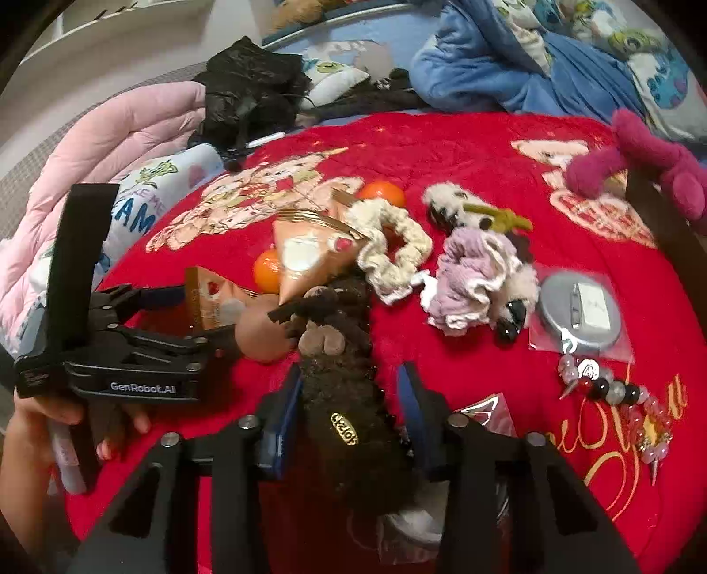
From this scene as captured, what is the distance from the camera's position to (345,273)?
13.5 centimetres

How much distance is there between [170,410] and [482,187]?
30.8cm

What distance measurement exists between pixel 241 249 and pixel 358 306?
0.540ft

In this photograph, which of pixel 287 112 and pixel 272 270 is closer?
pixel 272 270

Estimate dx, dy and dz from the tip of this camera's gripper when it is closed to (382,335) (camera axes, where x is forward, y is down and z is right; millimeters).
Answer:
(9, -18, 15)

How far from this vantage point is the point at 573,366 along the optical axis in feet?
0.282

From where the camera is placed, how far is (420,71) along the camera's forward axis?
0.530 m

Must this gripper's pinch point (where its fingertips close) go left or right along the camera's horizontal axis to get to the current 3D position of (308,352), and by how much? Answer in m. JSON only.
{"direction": "left", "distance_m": 0.019}

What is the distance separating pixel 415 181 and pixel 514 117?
393 millimetres

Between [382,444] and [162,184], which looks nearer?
[382,444]

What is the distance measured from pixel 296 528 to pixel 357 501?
0.036m

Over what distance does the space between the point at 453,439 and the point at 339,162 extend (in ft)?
1.288

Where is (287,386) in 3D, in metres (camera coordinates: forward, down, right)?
(0.096, 0.033, -0.024)

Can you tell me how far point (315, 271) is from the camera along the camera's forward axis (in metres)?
0.127

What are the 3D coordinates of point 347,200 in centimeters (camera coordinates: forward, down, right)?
(16.5, -6.3, -0.3)

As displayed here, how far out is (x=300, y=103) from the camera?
0.850 meters

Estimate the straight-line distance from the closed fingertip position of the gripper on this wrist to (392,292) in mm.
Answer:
46

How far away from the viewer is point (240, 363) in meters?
0.145

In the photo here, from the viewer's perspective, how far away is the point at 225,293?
149mm

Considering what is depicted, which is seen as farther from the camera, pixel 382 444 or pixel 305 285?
pixel 305 285

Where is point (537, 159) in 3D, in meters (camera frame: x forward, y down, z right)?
(0.249, -0.175, 0.232)

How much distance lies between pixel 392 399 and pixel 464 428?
4.5 centimetres

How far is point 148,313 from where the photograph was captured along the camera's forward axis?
0.676 feet

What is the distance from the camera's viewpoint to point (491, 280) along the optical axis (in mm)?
84

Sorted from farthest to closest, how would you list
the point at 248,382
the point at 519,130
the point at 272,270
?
1. the point at 519,130
2. the point at 272,270
3. the point at 248,382

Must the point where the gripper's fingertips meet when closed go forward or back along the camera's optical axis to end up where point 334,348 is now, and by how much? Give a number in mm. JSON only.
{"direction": "back", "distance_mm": 22}

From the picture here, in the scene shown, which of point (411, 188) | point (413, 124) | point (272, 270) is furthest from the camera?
point (413, 124)
